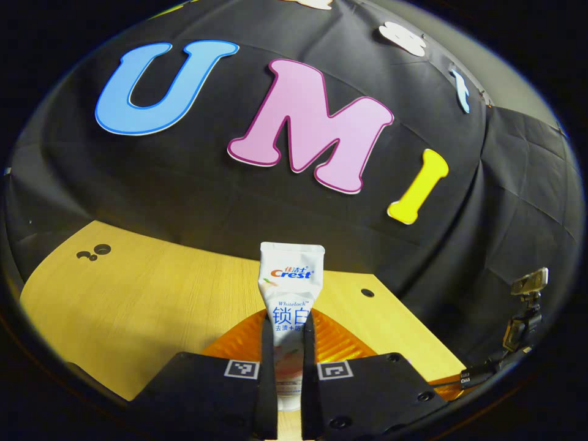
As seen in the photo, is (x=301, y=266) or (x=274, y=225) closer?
(x=301, y=266)

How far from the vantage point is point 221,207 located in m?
0.476

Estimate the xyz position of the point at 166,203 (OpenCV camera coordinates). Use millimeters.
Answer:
(-331, -53, 435)

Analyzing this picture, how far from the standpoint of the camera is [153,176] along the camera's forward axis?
381mm

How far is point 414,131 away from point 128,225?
35.26 inches

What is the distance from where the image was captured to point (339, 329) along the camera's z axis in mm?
102

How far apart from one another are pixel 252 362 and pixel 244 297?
1.300 feet

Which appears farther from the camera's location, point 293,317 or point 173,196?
point 173,196

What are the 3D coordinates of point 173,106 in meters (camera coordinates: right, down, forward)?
(-0.258, -0.281, 0.295)

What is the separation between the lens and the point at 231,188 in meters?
0.451

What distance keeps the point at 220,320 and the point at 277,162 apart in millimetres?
406

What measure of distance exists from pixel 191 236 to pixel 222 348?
19.94 inches

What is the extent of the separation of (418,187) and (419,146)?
148mm

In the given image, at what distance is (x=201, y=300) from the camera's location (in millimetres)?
361

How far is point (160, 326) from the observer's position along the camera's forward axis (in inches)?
9.63

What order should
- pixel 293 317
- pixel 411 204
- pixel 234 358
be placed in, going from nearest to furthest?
pixel 234 358 → pixel 293 317 → pixel 411 204

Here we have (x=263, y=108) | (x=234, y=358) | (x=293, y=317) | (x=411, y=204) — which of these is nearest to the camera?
(x=234, y=358)

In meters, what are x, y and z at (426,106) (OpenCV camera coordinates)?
(0.397, -0.393, 0.389)

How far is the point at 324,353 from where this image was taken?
0.256 ft

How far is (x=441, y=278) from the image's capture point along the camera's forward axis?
0.666m

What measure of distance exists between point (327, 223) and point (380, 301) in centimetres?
36.0

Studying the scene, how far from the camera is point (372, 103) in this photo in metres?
0.378
